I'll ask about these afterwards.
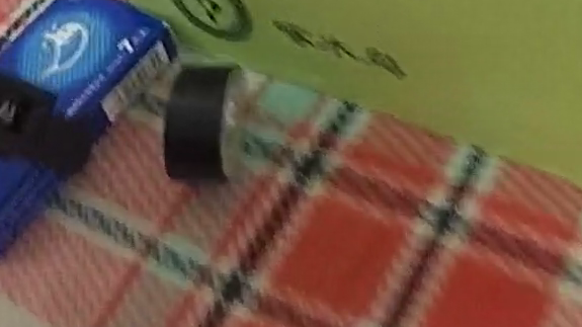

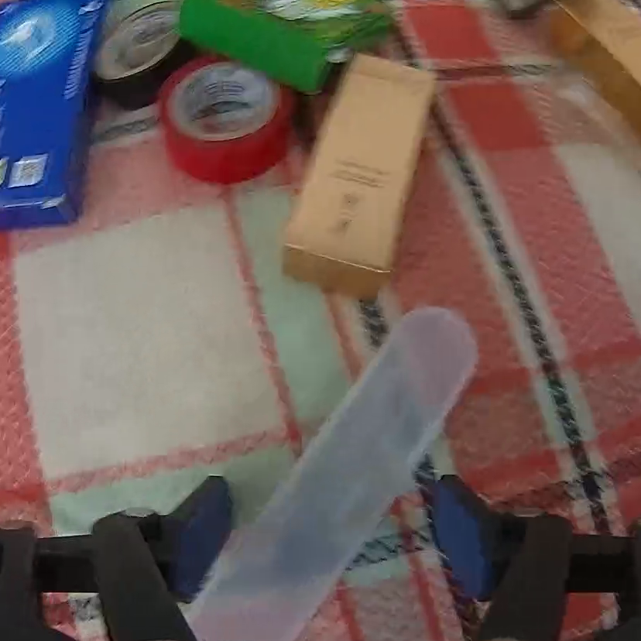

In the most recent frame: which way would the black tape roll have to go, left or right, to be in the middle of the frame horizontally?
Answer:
right
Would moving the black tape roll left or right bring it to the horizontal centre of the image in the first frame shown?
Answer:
right
